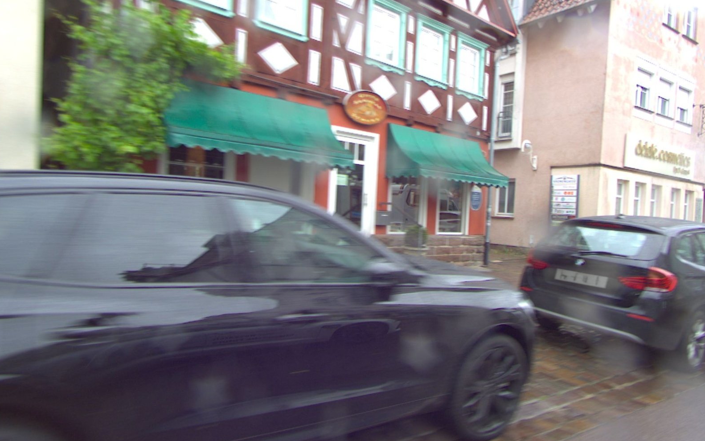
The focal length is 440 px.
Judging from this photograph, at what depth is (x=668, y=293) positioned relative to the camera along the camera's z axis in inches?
176

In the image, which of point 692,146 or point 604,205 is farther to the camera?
point 692,146

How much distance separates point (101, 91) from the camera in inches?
223

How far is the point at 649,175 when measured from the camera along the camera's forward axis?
15122 mm

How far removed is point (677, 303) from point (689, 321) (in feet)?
1.51

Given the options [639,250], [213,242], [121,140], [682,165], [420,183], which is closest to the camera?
[213,242]

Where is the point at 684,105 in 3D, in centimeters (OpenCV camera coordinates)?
(1211, -406, 1659)

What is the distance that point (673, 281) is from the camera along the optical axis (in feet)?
14.8

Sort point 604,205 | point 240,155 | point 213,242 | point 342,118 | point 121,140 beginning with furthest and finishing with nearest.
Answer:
point 604,205
point 342,118
point 240,155
point 121,140
point 213,242

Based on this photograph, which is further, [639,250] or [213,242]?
[639,250]

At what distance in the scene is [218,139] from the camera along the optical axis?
20.1 ft

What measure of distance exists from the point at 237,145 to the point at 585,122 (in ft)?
37.0

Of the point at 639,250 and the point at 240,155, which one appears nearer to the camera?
the point at 639,250

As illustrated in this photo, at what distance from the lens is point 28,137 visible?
6115 mm

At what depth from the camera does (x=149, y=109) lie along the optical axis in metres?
5.94

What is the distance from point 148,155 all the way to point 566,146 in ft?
40.7

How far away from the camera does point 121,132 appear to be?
19.1 feet

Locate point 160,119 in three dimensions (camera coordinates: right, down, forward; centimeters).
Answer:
(-277, -139, 618)

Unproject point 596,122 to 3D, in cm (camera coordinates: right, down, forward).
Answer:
(714, -277, 1321)

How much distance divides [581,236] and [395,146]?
16.2 ft

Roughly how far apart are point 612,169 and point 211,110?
1236 cm

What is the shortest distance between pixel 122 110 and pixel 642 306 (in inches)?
257

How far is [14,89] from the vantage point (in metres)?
5.98
